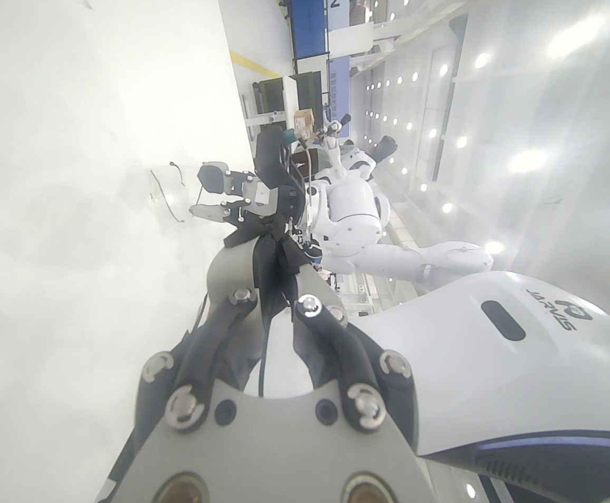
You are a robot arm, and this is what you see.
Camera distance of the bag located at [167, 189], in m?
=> 0.34 m
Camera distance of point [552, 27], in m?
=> 3.24 m
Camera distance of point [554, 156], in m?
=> 3.43 m
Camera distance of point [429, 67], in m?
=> 4.88 m
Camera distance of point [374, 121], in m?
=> 5.84 m
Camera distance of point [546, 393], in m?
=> 0.31 m
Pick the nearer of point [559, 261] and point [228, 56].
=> Point [228, 56]
